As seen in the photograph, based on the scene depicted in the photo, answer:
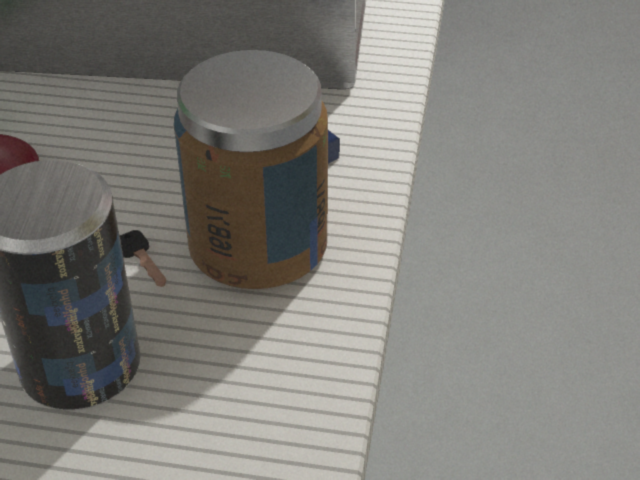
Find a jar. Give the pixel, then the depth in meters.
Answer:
(253,168), 0.560 meters

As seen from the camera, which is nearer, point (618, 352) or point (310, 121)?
point (310, 121)

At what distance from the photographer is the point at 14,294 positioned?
1.650ft

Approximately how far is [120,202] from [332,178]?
0.14m

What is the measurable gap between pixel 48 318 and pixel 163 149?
240 mm

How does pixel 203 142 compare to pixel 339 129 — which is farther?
pixel 339 129

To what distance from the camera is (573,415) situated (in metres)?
1.48

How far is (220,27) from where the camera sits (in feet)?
2.42

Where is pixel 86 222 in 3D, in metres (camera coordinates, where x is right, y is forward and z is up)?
(-0.108, 0.491, 0.008)

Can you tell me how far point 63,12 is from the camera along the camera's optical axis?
2.431 ft

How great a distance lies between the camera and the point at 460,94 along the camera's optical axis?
80.43 inches

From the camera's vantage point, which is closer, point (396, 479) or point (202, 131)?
point (202, 131)

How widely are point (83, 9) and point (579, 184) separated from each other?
1.27m

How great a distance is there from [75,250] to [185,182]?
0.12m

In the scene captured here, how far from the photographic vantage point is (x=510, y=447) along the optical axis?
4.722 ft

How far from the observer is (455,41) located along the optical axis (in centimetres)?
218.0

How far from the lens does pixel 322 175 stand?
1.960ft

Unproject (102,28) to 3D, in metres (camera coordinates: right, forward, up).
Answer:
(-0.153, 0.750, 0.149)
